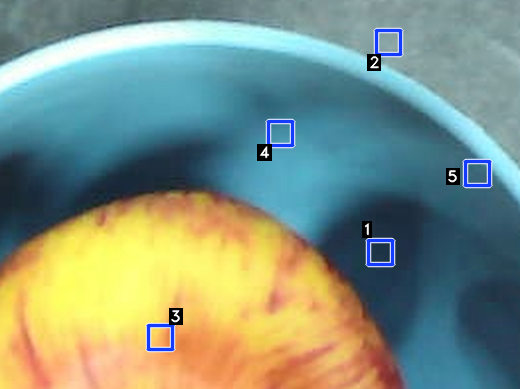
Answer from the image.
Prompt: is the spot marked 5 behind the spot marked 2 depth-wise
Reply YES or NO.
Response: NO

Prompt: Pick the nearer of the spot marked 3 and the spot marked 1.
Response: The spot marked 3

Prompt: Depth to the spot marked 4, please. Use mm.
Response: 161 millimeters

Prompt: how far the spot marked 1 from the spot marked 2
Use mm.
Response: 46 millimeters

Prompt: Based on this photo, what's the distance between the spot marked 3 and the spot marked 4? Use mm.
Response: 56 millimeters

